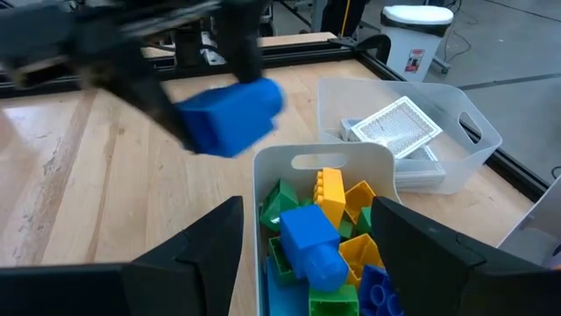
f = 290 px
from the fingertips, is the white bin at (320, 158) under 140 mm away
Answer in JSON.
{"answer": false}
